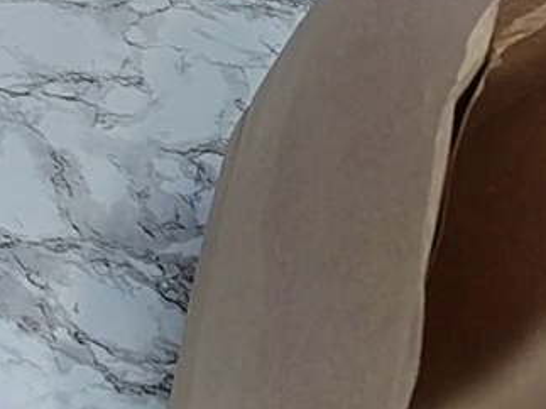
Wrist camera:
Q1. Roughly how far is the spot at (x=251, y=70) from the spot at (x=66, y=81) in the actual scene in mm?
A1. 163

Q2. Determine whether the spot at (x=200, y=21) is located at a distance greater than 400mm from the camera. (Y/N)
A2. Y.

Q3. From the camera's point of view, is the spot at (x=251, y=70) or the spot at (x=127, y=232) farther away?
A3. spot at (x=251, y=70)

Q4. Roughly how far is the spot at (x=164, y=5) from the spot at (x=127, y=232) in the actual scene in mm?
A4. 217

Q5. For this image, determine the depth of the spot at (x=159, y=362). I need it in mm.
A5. 392

